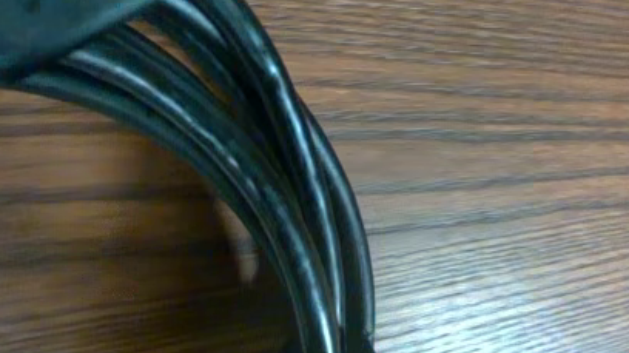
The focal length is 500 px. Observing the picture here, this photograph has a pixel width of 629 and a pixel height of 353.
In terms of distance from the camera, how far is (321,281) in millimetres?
88

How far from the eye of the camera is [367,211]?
0.11 metres

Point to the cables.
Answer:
(290,182)

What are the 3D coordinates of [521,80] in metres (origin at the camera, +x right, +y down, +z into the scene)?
(0.054, -0.025, 0.129)

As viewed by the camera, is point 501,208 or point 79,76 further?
point 501,208

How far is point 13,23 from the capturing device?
6.5 cm

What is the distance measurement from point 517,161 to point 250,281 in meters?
0.07

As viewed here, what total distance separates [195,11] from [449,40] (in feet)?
0.21

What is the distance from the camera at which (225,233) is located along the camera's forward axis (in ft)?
0.33

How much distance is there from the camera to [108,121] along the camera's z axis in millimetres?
91

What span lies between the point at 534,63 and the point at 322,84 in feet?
0.20

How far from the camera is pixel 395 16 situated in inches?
4.49

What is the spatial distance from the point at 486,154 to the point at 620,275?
0.208ft

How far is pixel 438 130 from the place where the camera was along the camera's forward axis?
11.9 cm

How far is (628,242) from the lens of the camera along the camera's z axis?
0.478 ft

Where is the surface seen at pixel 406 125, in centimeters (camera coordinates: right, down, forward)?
(2.1, -1.2, 11.5)

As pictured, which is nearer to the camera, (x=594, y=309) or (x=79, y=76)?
(x=79, y=76)

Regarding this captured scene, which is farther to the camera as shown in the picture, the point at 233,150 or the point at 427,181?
the point at 427,181
